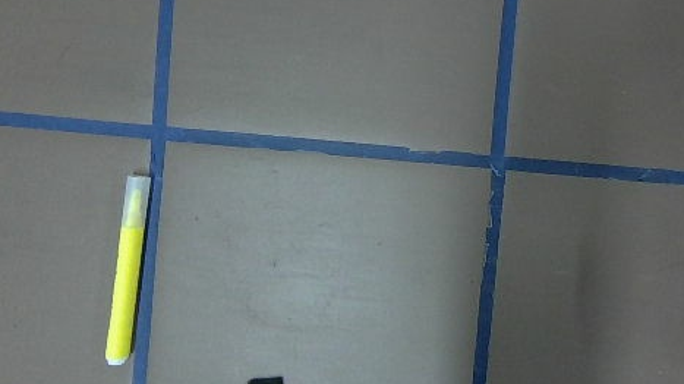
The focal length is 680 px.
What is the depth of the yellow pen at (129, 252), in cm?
48.0
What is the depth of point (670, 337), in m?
0.48
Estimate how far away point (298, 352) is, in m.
0.48
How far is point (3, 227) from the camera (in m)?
0.48
